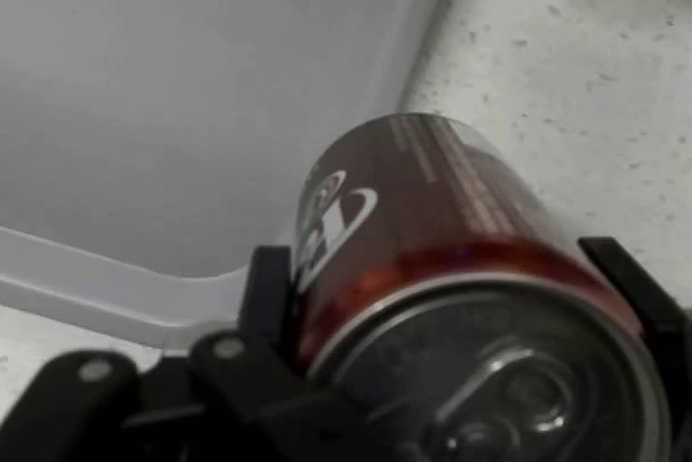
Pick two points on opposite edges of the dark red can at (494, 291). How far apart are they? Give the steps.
True size ≈ 5.2 cm
Opposite edges: (298, 294), (613, 290)
Size in pixels = √((613 - 298)² + (294 - 290)²) = 315 px
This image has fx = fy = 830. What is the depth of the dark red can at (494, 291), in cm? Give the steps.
Distance = focal length × true size / size in pixels = 830 × 5.2 / 315 = 13.7 cm
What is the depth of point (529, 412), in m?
0.133
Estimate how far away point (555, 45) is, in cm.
26.3
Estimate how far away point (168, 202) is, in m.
0.284
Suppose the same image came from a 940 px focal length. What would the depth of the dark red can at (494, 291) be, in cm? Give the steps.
Distance = focal length × true size / size in pixels = 940 × 5.2 / 315 = 15.5 cm
